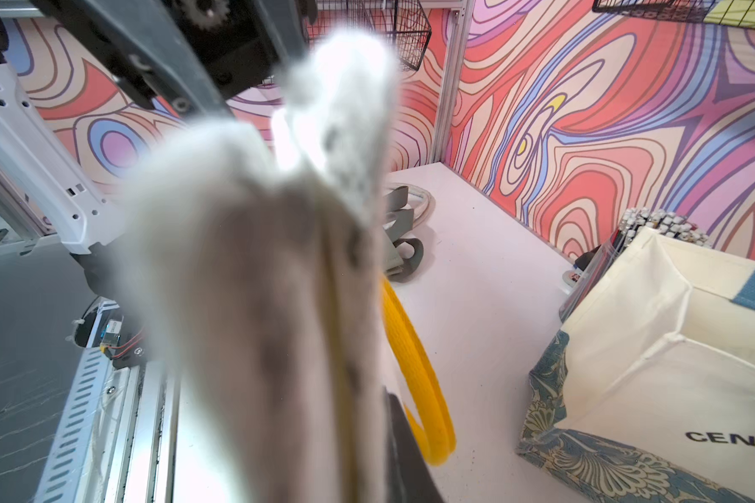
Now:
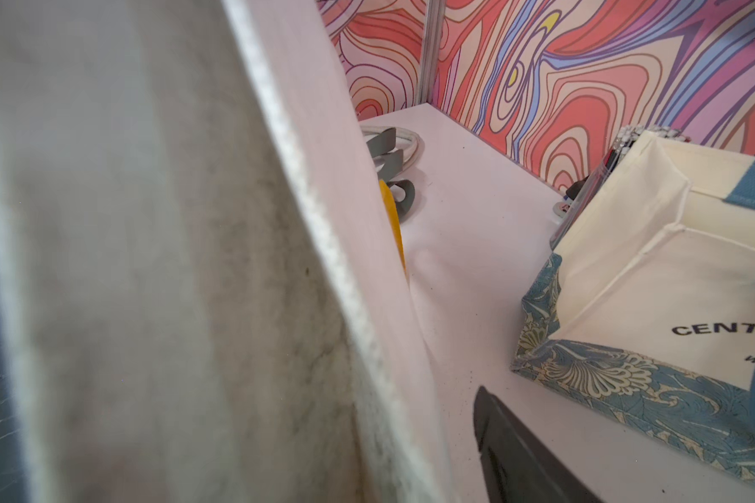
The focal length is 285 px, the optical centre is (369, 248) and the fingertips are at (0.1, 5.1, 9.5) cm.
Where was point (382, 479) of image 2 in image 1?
out of view
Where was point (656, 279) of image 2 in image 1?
[661, 383]
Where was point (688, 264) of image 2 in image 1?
[693, 372]
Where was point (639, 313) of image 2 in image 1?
[648, 413]
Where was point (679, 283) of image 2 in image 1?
[687, 389]
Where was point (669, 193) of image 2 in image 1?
[671, 294]
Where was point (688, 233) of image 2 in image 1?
[689, 343]
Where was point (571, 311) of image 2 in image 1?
[576, 401]
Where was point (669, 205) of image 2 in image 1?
[671, 306]
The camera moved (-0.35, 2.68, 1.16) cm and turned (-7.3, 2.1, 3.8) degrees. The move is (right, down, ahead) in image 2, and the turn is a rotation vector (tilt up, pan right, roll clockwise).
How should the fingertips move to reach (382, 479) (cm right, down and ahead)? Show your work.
Match in image 1: out of view, so can't triangulate
Depth by eye ~ 11.6 cm
Right of the camera ~ 0.6 cm
Down from the camera ~ 8.8 cm
From the fingertips = (right, down, depth) - fingertips = (0.6, 8.8, 11.6) - (0.1, 5.1, 9.5) = (0.5, 3.7, 2.1) cm
Would the fingertips close on that exact spot? no
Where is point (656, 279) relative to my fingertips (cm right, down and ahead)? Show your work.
Match in image 1: (661, 383)
Lens distortion: small, but non-square pixels can throw off triangulation
Depth by eye ~ 20.2 cm
Right of the camera = (x - centre x) * depth / focal length = (656 - 369) * 20.2 / 285 = 20.3 cm
Down from the camera = (y - centre y) * depth / focal length = (279 - 248) * 20.2 / 285 = 2.2 cm
From the fingertips = (right, down, depth) - fingertips = (20.3, 2.2, 20.2) - (0.1, 5.1, 9.5) = (20.2, -2.9, 10.7) cm
Would the fingertips close on that exact spot? no
